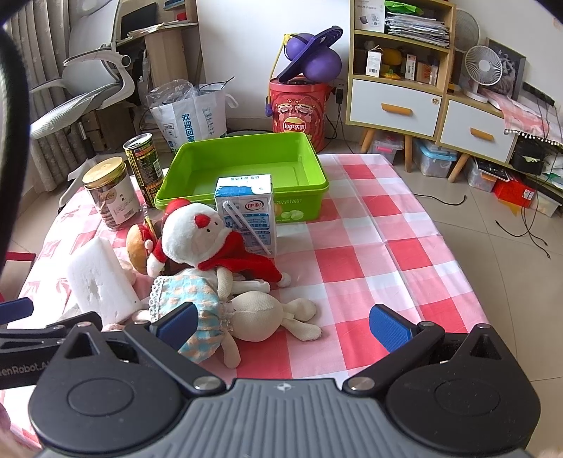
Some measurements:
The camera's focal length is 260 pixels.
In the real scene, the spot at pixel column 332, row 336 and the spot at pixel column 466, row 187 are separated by 1.154 m, point to point.
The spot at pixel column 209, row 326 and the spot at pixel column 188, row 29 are 1.559 m apart.
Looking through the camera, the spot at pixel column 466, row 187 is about 1.000 m away.
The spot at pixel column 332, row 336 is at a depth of 0.265 m.
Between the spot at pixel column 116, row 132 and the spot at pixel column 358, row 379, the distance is 1.967 m.
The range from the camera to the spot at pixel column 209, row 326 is 0.215 m.
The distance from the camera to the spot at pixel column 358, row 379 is 0.058 m.
